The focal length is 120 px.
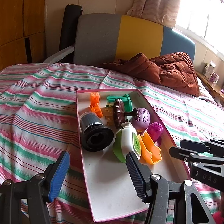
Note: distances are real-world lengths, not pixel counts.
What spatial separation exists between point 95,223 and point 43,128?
8.82 inches

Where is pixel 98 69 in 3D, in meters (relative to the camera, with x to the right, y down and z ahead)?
(-0.056, -0.191, 0.495)

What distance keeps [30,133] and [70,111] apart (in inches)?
4.54

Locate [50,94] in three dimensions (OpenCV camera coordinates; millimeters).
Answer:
(-188, -58, 329)

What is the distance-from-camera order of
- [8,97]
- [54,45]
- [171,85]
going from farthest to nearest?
[54,45] > [171,85] > [8,97]

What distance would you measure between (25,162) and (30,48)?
1191mm

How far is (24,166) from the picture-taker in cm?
15.6

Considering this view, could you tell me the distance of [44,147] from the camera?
7.82 inches

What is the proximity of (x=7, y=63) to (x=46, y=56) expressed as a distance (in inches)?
24.09

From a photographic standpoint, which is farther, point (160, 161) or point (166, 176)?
point (160, 161)

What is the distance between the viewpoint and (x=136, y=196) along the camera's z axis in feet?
0.515

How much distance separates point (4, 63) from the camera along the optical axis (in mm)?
578

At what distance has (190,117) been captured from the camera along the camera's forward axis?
0.366 metres

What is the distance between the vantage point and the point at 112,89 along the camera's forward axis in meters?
0.334

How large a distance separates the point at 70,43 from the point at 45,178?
3.846ft

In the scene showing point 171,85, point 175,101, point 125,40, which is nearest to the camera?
point 175,101

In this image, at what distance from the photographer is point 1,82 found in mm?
368

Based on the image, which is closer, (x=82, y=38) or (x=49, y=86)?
(x=49, y=86)

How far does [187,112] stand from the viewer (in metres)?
0.390

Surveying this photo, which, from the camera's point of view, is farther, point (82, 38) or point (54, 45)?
point (54, 45)

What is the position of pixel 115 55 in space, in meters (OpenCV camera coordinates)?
(0.041, -0.488, 0.926)

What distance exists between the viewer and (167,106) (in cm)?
38.1

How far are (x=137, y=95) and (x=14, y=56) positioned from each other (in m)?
1.058
